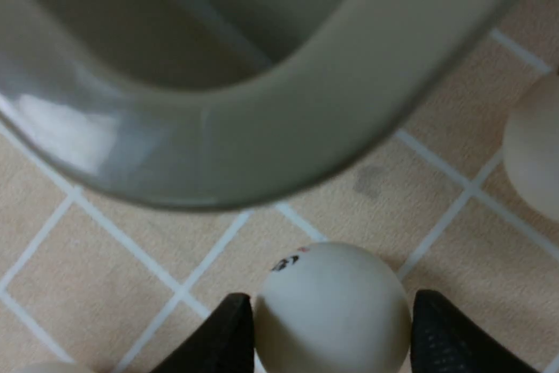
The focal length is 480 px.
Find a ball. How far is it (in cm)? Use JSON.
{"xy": [332, 311], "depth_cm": 10.5}
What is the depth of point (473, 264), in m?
0.142
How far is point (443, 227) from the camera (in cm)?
14.4
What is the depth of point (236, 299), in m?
0.111
